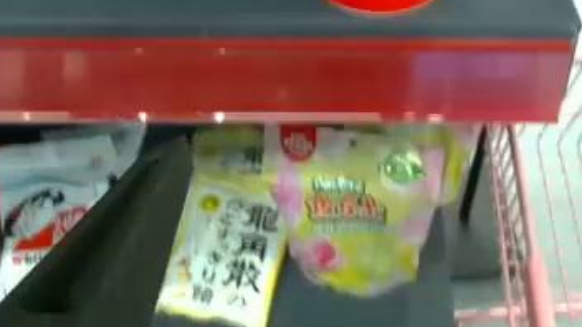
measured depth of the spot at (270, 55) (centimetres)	24.8
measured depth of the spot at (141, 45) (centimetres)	25.3
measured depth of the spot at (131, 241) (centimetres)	9.5
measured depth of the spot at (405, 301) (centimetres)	58.7
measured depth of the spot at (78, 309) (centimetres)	8.1
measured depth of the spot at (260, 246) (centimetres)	62.0
